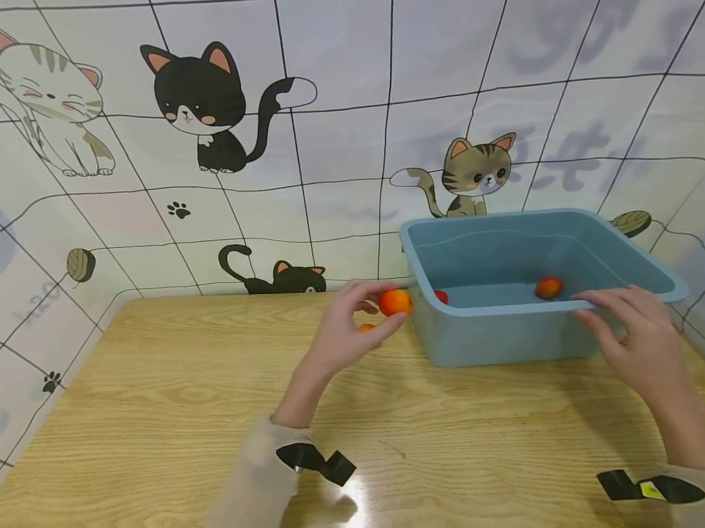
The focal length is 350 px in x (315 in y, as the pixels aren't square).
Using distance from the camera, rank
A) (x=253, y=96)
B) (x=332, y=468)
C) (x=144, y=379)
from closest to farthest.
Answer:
1. (x=332, y=468)
2. (x=253, y=96)
3. (x=144, y=379)

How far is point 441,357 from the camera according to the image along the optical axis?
533 millimetres

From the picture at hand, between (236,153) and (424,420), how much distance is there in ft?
1.557

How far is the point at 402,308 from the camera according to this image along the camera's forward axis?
40.9cm

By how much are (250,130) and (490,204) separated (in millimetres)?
397

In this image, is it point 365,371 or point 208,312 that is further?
point 208,312

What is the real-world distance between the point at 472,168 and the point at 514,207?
0.118m

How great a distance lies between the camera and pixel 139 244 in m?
0.573

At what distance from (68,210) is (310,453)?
51.8cm

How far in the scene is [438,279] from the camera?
2.157 feet

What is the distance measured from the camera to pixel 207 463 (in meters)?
0.435

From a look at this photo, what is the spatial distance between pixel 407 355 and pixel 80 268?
0.565 m

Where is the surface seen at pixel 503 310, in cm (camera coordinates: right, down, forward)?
(18.5, 6.4, 44.1)

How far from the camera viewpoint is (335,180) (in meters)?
0.506

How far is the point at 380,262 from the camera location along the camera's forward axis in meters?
0.655

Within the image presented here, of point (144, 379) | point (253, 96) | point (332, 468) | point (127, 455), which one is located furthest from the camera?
point (144, 379)

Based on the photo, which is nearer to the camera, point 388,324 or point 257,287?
point 388,324

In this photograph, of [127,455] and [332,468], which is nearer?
[332,468]

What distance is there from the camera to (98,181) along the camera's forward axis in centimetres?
48.2

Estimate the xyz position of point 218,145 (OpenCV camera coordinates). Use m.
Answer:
(-0.173, -0.171, 0.443)

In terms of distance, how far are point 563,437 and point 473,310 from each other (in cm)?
22.4

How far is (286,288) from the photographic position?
68.1 centimetres

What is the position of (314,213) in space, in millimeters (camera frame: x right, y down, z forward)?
(-60, -88, 551)
